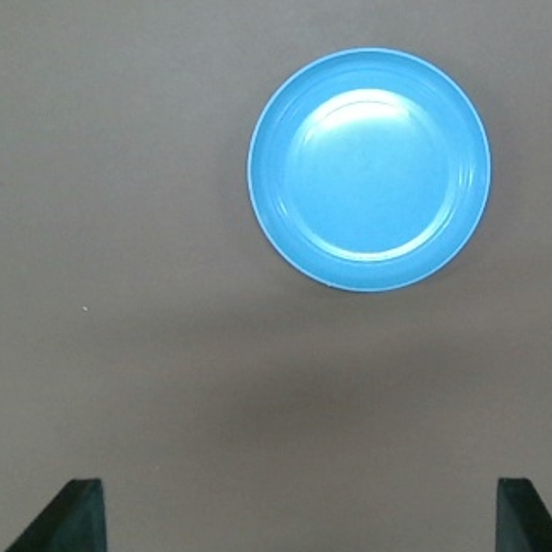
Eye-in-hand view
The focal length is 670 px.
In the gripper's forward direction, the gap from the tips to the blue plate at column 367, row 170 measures 40.4 cm.
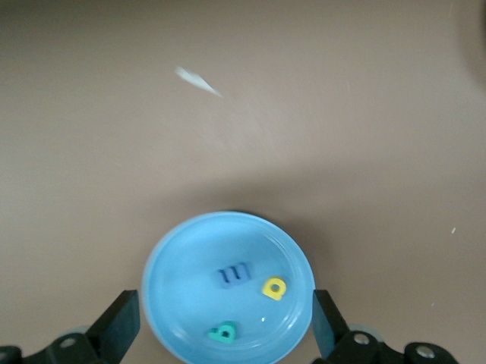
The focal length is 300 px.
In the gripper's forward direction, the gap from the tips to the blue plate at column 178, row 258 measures 18.2 cm.
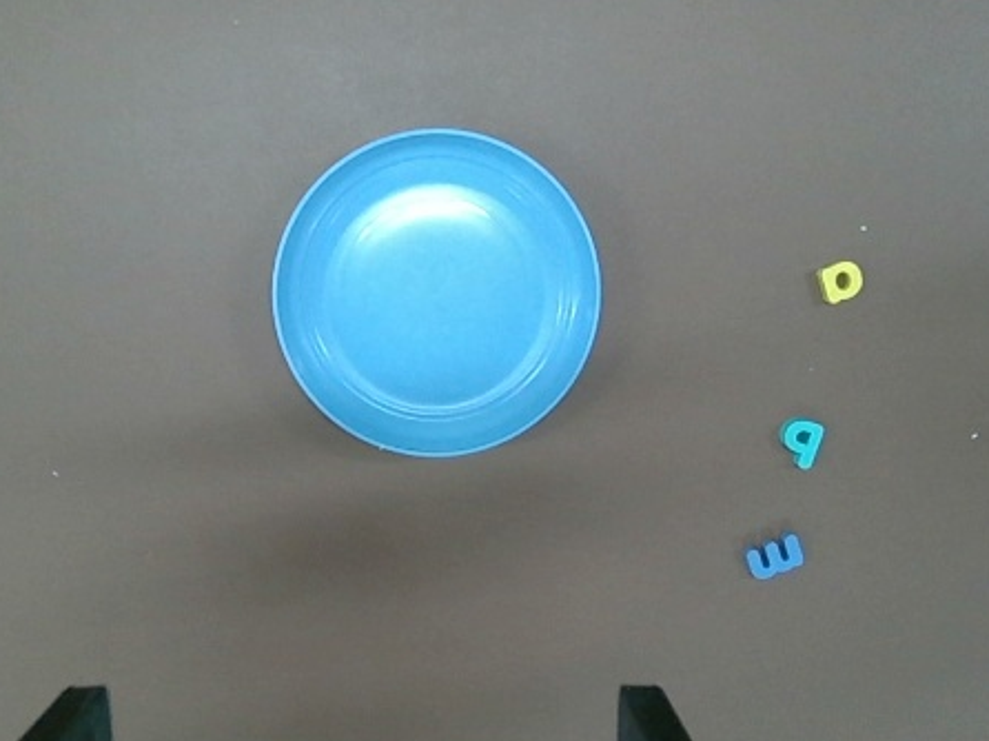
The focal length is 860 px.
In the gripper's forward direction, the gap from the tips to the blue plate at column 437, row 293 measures 38.0 cm.
